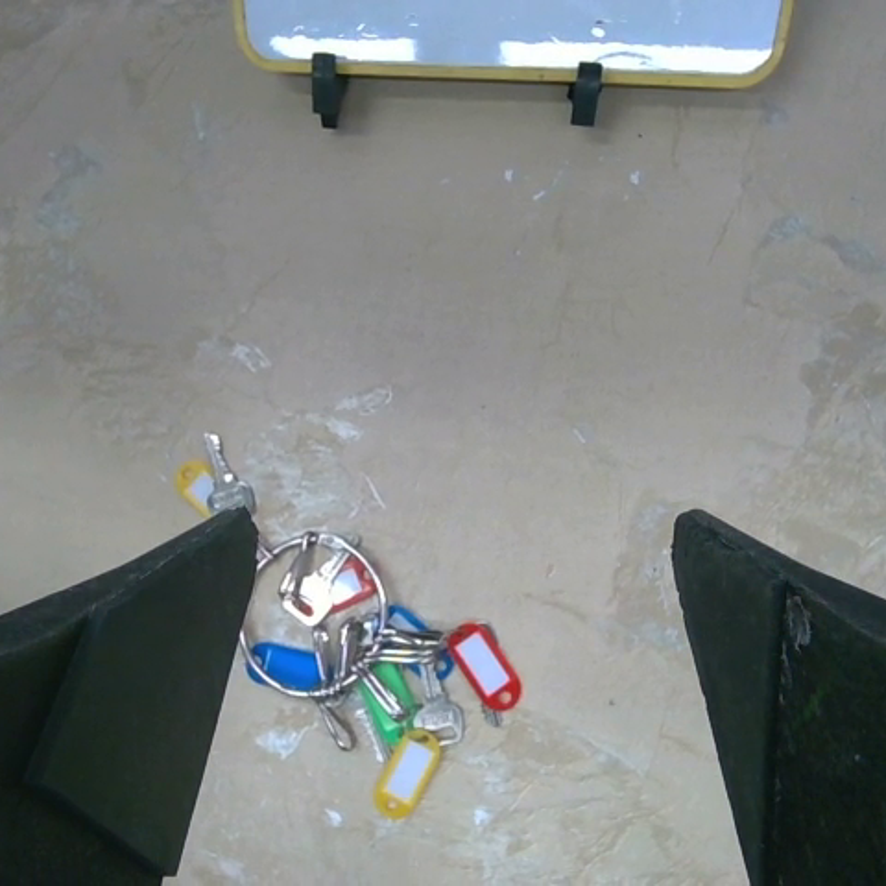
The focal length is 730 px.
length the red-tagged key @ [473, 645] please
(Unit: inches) Roughly 1.9in.
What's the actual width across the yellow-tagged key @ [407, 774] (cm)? Close to 2.2cm.
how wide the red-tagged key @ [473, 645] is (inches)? Approximately 0.9in.
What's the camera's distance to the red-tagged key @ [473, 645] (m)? 0.375m or so.
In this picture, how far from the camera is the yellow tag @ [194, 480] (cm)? That's 40.9cm.
